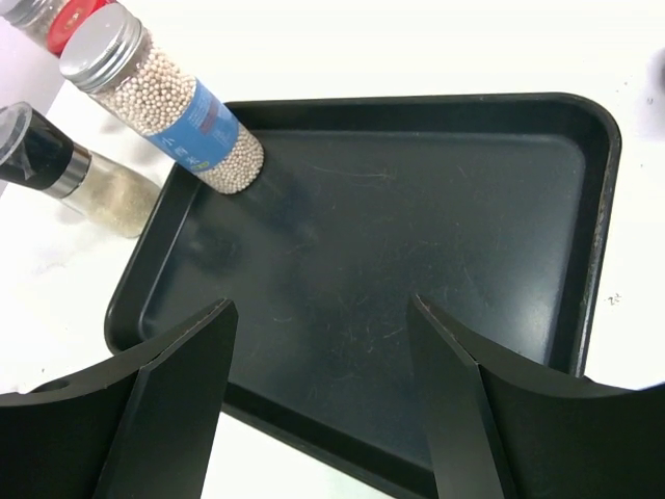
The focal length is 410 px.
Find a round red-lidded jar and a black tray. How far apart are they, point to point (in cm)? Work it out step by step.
Round red-lidded jar: at (68, 23), depth ≈ 31.7 cm
Black tray: at (470, 202), depth ≈ 26.3 cm
Gap across the image ≈ 33.1 cm
Depth gap = 31.7 - 26.3 = 5.4 cm
Straight-line distance = √(gap across the image² + depth gap²) = √(33.1² + 5.4²) = 33.5 cm
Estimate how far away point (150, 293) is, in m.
0.359
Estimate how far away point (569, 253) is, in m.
0.226
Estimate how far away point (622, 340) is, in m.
0.202
